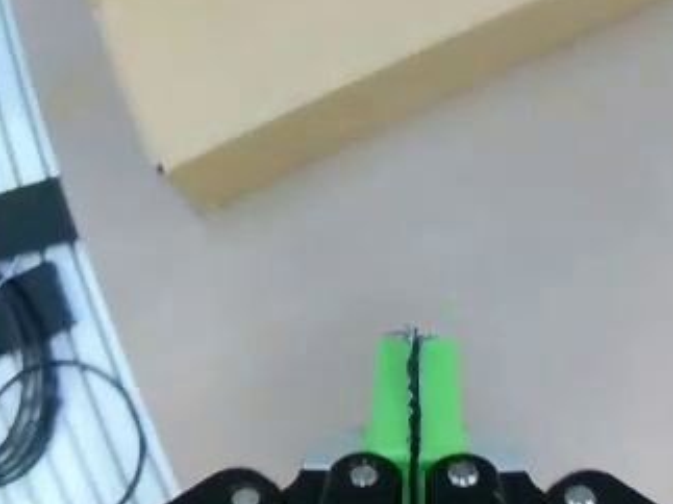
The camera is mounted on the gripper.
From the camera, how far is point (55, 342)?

Point (55, 342) sits about 620 mm away.

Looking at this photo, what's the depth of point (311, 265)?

Roughly 459 mm.

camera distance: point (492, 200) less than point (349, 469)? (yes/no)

no

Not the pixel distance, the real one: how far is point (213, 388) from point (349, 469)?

Just about 361 mm.

